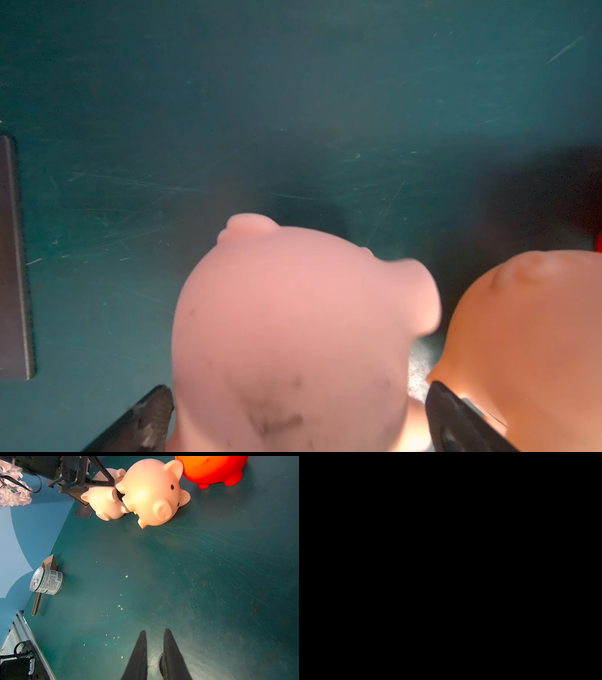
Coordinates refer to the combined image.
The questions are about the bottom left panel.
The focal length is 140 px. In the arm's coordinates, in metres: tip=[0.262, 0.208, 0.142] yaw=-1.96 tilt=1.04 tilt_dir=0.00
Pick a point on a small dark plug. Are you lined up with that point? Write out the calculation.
Small dark plug: at (160, 662)
Spot straight below the gripper: (204, 638)
Offset right in the picture ≈ -0.069 m
Offset up in the picture ≈ -0.032 m
Picture right, in the arm's axes = (cos(yaw), sin(yaw)) = (cos(-1.96), sin(-1.96)) = (-0.379, -0.925)
Picture up, in the arm's axes = (-sin(yaw), cos(yaw)) = (0.925, -0.379)
Move = offset right * picture right + offset up * picture up = -0.069 * (-0.379, -0.925) + (-0.032) * (0.925, -0.379) = (-0.003, 0.076) m
Goal = tip + move = (0.262, 0.208) + (-0.003, 0.076) = (0.259, 0.284) m
Length of the move = sqrt((-0.003)^2 + 0.076^2) = 0.076 m
Lined up (within 0.02 m)? 0.076 >= 0.02, so no
